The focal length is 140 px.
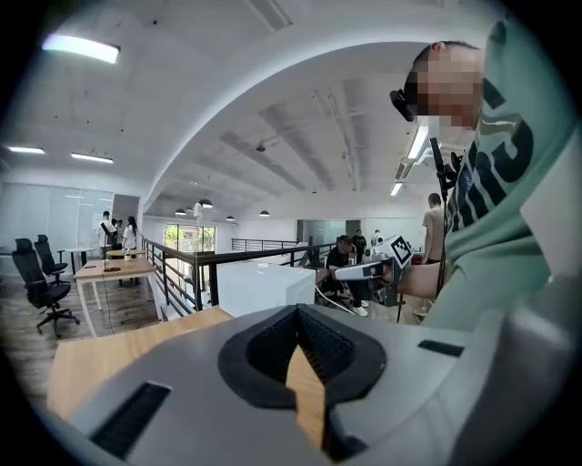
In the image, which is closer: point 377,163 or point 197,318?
point 197,318

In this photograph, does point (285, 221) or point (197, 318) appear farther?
point (285, 221)

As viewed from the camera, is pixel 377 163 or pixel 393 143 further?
pixel 377 163

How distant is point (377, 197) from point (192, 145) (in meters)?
6.330

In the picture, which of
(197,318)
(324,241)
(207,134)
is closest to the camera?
(197,318)

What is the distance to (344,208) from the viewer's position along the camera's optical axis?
19.667 ft

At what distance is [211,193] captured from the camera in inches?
237.89

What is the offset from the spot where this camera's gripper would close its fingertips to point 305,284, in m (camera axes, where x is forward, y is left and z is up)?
(0.510, -0.049, -0.173)

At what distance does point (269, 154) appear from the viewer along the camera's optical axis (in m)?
3.884

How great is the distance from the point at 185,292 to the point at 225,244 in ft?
25.174

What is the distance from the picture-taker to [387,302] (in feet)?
0.859

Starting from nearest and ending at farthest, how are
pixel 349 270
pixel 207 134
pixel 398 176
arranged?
pixel 349 270, pixel 207 134, pixel 398 176

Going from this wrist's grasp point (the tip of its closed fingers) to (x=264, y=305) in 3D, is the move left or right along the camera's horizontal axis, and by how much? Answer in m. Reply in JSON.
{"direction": "left", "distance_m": 0.124}

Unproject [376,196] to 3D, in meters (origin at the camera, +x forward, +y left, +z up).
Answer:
(5.281, -3.624, 1.725)

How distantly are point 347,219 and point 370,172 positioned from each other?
97.56 inches

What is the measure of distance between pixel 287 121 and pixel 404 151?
9.452 ft

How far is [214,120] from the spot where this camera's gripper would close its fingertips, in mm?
1431

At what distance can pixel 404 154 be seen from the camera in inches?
103.20

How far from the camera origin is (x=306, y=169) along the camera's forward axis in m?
4.794

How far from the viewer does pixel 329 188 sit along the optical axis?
233.63 inches

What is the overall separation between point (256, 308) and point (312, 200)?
257.93 inches

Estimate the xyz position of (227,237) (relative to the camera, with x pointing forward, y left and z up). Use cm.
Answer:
(818.9, 410.5, -6.9)

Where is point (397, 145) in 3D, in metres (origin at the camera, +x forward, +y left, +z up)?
(2.402, -2.453, 2.129)

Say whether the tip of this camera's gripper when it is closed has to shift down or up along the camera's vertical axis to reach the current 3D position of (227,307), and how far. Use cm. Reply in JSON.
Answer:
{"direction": "down", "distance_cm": 32.3}

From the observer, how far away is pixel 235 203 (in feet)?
25.975

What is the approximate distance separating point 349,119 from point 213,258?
3088 mm

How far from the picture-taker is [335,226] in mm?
6618
